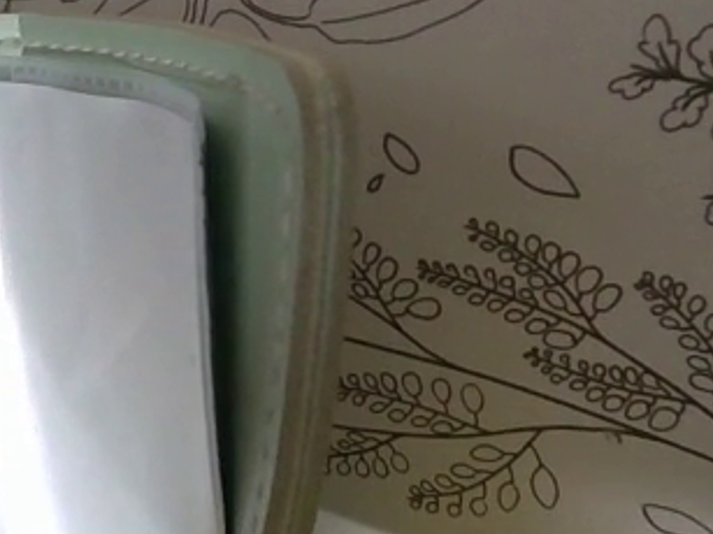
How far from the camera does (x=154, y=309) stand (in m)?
0.09

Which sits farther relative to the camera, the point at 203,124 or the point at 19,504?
the point at 19,504

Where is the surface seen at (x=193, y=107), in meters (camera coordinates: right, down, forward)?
(-0.015, -0.015, 0.084)

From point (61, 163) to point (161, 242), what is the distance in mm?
15

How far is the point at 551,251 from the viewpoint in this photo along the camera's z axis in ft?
0.29

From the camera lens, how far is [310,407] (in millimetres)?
82

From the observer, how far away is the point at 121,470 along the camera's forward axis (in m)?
0.10

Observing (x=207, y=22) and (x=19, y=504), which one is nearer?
(x=207, y=22)

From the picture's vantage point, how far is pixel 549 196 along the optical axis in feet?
0.28

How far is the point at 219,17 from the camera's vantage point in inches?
3.54

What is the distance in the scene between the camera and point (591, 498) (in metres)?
0.10

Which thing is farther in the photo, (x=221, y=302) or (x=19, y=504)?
(x=19, y=504)

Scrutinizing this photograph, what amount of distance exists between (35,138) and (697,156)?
0.06m

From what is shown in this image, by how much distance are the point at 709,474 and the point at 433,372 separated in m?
0.03

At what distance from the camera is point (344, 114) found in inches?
3.41

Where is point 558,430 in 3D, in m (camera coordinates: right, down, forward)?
(0.020, 0.016, 0.093)

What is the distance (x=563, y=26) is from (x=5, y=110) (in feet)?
0.19

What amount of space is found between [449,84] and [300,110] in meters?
0.01

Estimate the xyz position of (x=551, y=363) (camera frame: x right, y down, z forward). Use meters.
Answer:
(0.019, 0.009, 0.091)

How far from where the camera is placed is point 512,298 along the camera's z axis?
9.0 cm

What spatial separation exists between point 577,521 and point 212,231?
4.7 centimetres
